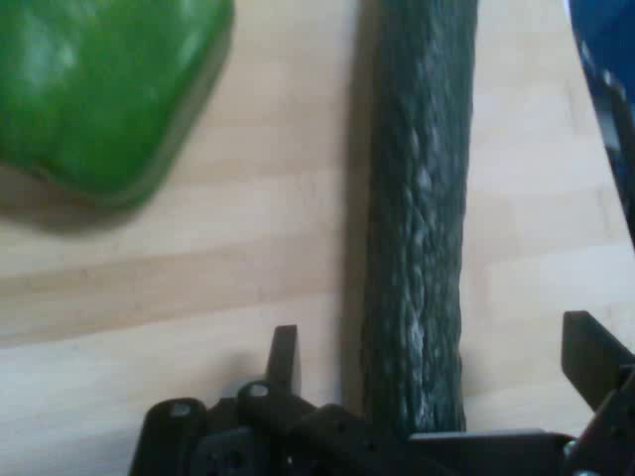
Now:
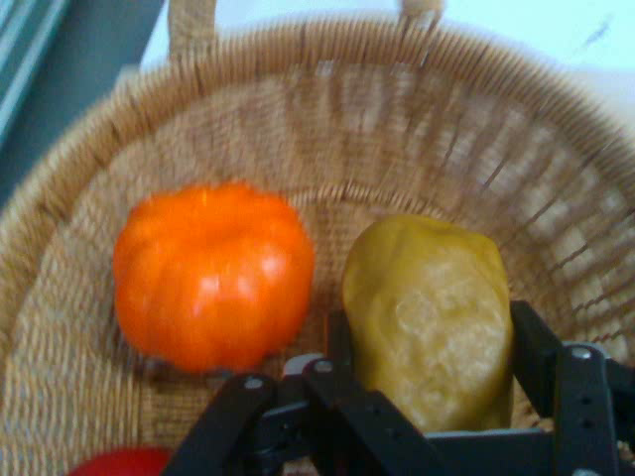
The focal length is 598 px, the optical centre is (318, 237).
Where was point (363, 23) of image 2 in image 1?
out of view
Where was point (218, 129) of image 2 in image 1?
out of view
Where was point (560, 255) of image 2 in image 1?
out of view
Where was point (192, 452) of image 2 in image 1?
on the gripper
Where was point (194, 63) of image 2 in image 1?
out of view
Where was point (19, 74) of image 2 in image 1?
out of view
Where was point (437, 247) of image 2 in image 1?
out of view
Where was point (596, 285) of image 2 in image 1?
out of view
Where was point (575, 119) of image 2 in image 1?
out of view
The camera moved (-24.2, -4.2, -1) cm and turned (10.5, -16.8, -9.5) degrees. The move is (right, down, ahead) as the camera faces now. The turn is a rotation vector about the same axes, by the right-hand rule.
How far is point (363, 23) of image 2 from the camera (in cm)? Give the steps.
In image 1: out of view, so can't triangulate
Estimated depth ≈ 24.4 cm
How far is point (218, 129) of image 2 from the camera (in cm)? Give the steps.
In image 1: out of view, so can't triangulate
Estimated depth ≈ 27.0 cm
